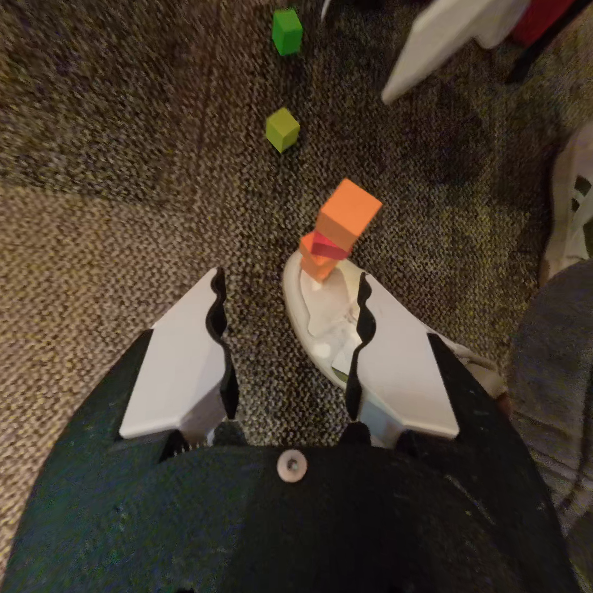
what is distance of the point at (587, 2) to the camera
[centimetres] A rough figure will do.
Answer: 29 centimeters
Estimate the camera's range to the point at (316, 487). [centimetres] A rough figure will do.
Answer: 5 centimeters
Tell me how far into the scene the point at (63, 330) sits, measured from the camera. [centimetres] A rough figure will do.
Answer: 23 centimeters
What's the z-distance of the point at (76, 243) from the camera in centimetres? A rough figure will do.
Answer: 24 centimeters
